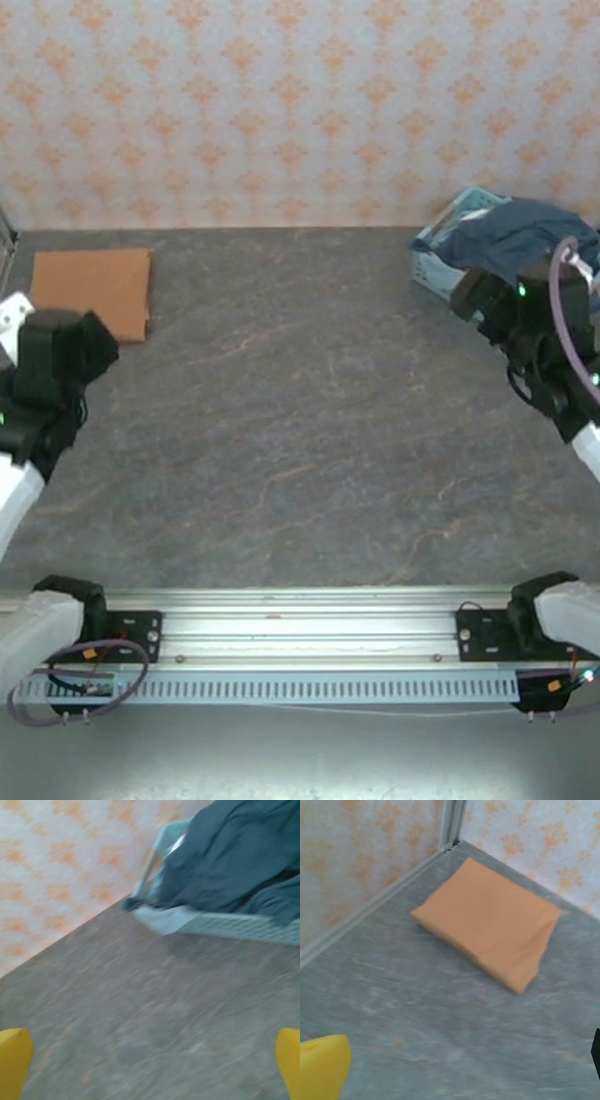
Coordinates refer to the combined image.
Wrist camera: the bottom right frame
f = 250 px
> How far forward is the orange t-shirt at column 486, row 928, measured from the fingertips along where the gripper points?
~0.312 m
> sideways move needed to align with the orange t-shirt at column 486, row 928?
0.025 m right
